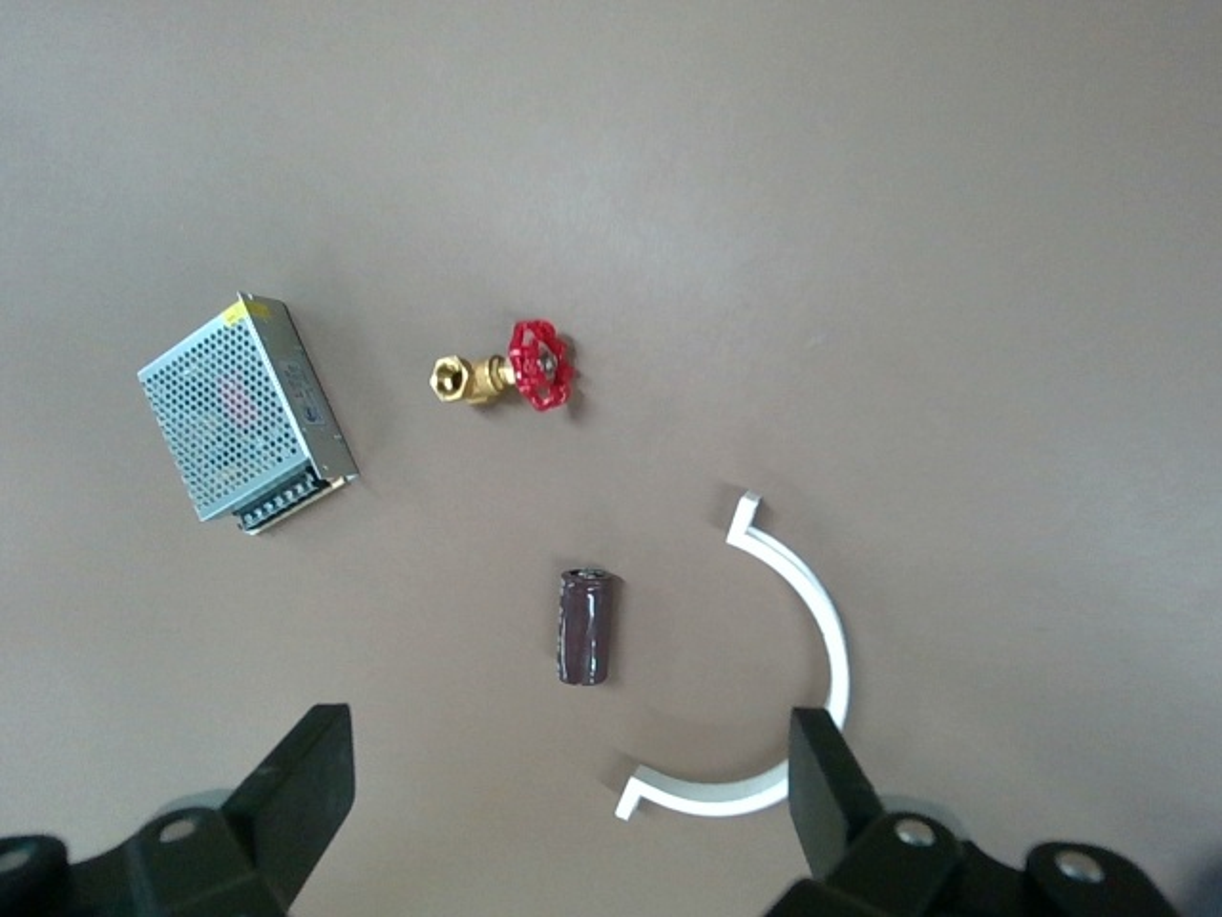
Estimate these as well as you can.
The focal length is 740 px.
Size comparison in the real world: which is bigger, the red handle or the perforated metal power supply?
The perforated metal power supply
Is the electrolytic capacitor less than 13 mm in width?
No
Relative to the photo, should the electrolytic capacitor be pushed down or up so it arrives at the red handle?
Up
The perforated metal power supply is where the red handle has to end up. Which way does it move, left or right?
Left
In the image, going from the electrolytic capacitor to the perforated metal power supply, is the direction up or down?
Up
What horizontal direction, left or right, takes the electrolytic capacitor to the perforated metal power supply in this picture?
Left
